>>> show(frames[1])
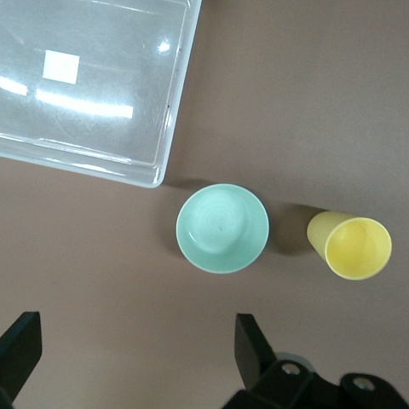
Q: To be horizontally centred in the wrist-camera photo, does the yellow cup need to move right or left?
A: left
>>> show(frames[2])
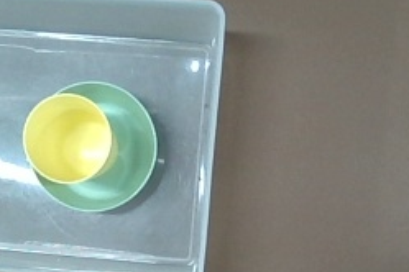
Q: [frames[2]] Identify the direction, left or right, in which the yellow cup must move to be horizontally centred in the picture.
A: right
